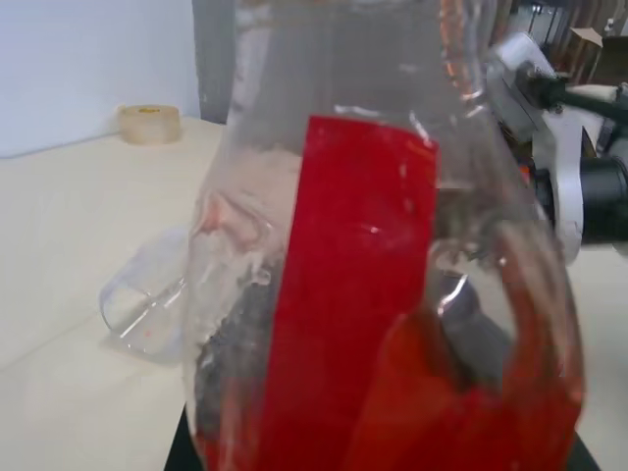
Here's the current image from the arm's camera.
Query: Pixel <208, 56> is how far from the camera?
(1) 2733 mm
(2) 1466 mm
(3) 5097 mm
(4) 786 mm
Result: 4
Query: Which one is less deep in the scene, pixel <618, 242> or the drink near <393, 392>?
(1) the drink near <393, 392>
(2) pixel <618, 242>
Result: 1
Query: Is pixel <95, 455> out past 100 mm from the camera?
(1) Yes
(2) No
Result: 1
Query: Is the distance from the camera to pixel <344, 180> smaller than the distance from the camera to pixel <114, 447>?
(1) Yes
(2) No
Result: 1
